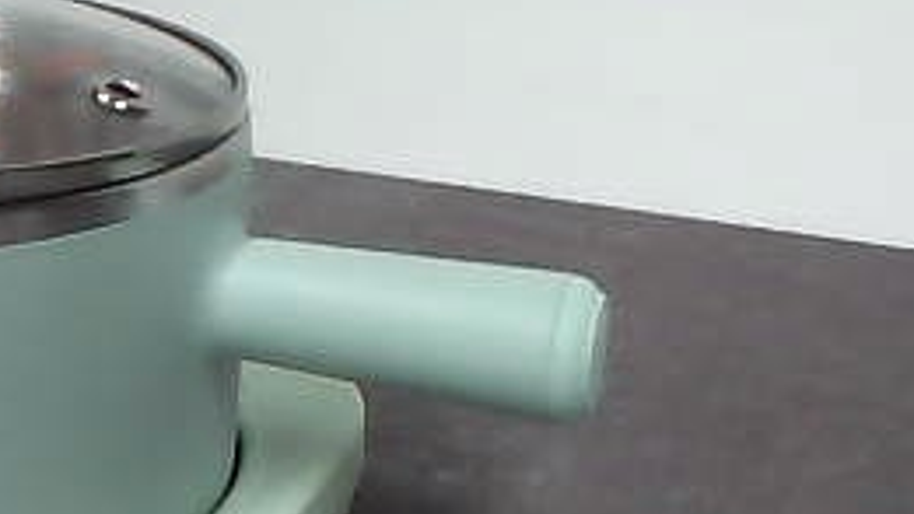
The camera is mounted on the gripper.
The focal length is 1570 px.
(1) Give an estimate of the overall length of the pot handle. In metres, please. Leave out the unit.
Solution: 0.08
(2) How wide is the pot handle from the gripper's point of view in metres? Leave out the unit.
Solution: 0.03
